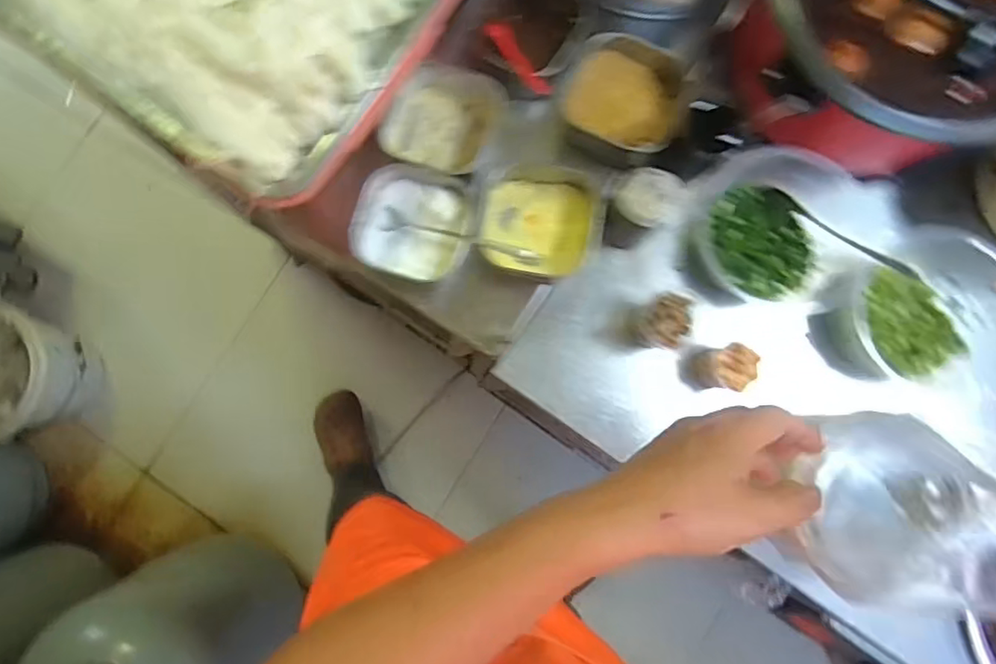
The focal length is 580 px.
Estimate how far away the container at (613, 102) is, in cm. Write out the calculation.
Edges: (554, 97), (688, 97)
Real size ≈ 13.2 cm
Size in pixels = 688 - 554 = 134 px
Depth = focal length · real size / size in pixels = 580 · 13.2 / 134 = 57.1 cm
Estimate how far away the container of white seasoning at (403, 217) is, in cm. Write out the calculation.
Edges: (354, 207), (471, 241)
Real size ≈ 11.7 cm
Size in pixels = √((471 - 354)² + (241 - 207)²) = 122 px
Depth = focal length · real size / size in pixels = 580 · 11.7 / 122 = 55.6 cm
